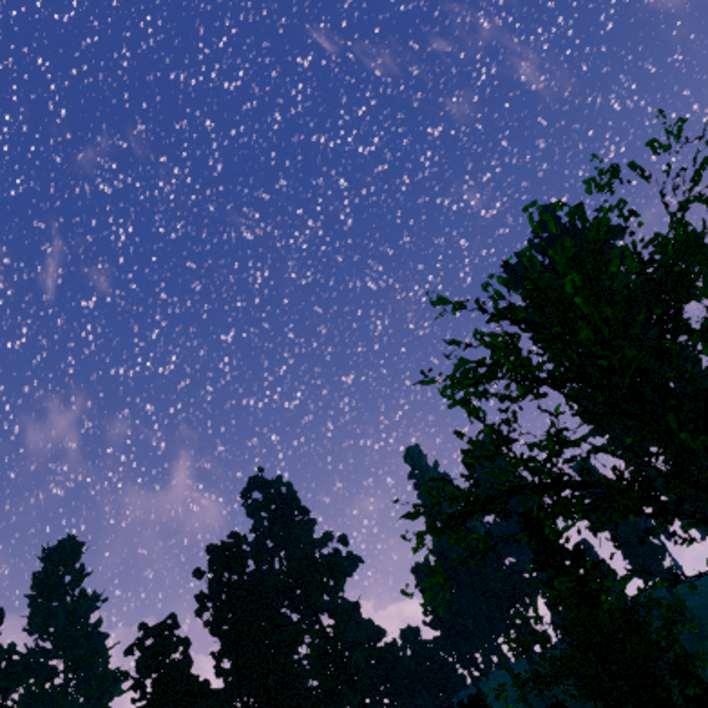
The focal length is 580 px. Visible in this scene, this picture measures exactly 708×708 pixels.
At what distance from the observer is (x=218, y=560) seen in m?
72.6

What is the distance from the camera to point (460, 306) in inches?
548

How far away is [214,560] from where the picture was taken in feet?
244

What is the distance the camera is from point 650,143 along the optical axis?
1424 cm

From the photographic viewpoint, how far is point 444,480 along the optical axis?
50.4 ft

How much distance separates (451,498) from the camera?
565 inches
